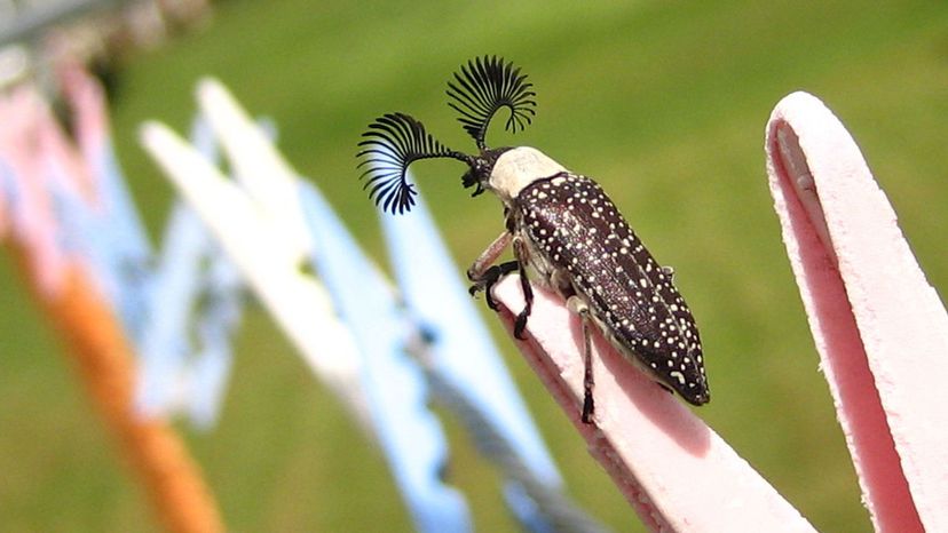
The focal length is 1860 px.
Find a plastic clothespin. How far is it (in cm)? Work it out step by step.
Pixel: (262, 235)
Edges: (200, 84), (369, 430)
Span in the image = √((369 − 200)² + (430 − 84)²) = 385 px
Real span ≈ 5.5 cm
Depth = focal length × real span / span in the image = 1860 × 5.5 / 385 = 26.6 cm
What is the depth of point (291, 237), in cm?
25.7
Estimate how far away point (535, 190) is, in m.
0.122
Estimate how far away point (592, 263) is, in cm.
12.1
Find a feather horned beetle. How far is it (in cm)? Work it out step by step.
Pixel: (546, 231)
Edges: (385, 114), (708, 392)
Span in the image = √((708 − 385)² + (392 − 114)²) = 426 px
Real span ≈ 2.8 cm
Depth = focal length × real span / span in the image = 1860 × 2.8 / 426 = 12.2 cm
